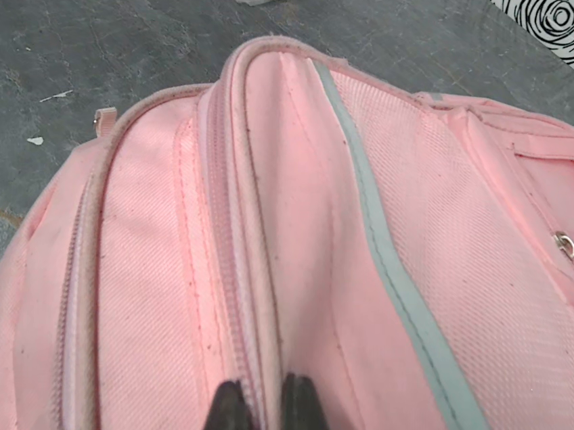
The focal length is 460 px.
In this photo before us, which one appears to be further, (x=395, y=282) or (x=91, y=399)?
(x=395, y=282)

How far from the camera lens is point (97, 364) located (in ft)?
0.350

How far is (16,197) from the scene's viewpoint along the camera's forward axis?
0.942ft

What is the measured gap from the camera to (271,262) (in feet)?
0.386

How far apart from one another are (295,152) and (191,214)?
4.1 centimetres

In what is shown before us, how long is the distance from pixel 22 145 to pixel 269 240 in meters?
0.266

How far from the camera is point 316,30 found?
1.518 ft

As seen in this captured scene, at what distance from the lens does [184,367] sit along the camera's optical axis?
108 millimetres

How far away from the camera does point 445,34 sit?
20.26 inches

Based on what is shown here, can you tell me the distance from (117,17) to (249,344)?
39.2 centimetres

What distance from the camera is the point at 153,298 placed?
4.54 inches

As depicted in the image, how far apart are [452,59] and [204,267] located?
458 millimetres

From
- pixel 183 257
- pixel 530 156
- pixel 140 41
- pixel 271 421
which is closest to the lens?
pixel 271 421

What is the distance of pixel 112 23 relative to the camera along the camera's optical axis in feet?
1.291

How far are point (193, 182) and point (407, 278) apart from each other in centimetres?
7.2

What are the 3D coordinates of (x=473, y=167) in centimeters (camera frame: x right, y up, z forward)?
(7.8, 2.0, 19.6)

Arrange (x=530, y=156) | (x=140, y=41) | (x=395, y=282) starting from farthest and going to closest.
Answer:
1. (x=140, y=41)
2. (x=530, y=156)
3. (x=395, y=282)

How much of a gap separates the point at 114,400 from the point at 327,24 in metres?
0.444

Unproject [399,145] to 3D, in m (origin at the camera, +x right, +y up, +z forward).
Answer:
(0.045, 0.027, 0.183)

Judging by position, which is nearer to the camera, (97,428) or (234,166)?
(97,428)

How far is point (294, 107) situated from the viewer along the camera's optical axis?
162 mm

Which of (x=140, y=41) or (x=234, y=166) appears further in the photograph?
(x=140, y=41)

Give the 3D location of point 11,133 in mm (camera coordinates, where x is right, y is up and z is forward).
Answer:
(-199, 55, 310)
